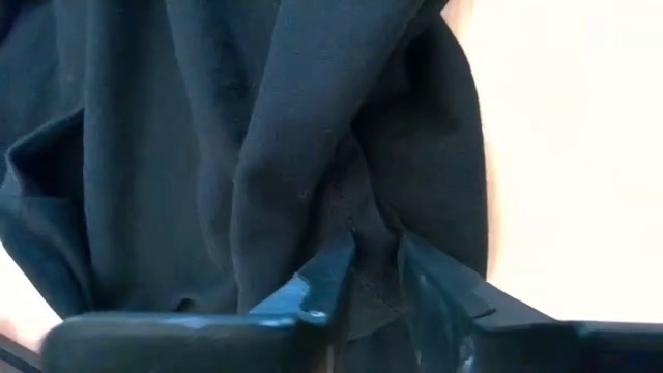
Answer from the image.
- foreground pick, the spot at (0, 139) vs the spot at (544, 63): The spot at (544, 63).
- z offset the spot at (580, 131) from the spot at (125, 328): 7.7 cm.
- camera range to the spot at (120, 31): 15.0 cm.
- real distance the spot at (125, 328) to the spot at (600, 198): 13.7 cm.
